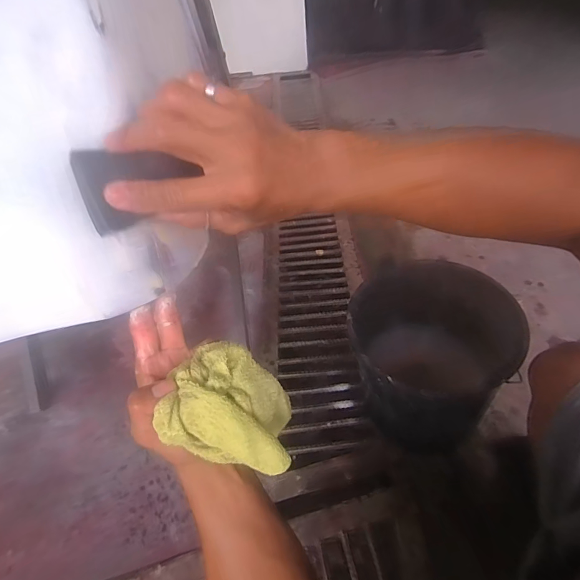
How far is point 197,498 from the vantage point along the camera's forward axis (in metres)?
0.34

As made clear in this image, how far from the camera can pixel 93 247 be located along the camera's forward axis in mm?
278

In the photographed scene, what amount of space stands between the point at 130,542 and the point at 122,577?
0.183 ft

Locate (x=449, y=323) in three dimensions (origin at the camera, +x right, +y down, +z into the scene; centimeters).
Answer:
(35.1, 7.3, 83.7)

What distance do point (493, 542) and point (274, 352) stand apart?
2.036 ft

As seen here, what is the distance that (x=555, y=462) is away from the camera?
491 mm

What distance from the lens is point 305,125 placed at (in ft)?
6.46

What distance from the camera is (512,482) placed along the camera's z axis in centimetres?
78.2

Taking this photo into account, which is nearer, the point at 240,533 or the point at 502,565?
the point at 240,533

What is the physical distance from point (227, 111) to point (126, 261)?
137 mm

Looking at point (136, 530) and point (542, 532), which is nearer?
point (542, 532)

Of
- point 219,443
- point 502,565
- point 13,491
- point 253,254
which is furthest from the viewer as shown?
point 253,254

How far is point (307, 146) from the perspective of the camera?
0.925 ft

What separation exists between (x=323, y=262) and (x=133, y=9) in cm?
104.7

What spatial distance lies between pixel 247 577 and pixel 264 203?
12.32 inches

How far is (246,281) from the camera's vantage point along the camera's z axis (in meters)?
1.23

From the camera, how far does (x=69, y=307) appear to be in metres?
0.30

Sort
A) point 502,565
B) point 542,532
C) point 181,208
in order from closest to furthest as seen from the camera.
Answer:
point 181,208 → point 542,532 → point 502,565

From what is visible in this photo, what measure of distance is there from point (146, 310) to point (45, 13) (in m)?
0.21

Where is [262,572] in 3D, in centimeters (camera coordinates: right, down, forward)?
(-2.3, 24.4, 33.0)

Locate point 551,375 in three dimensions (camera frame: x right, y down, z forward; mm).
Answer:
(343, 113, 501)

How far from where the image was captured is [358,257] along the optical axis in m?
1.30

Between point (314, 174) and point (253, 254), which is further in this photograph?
point (253, 254)
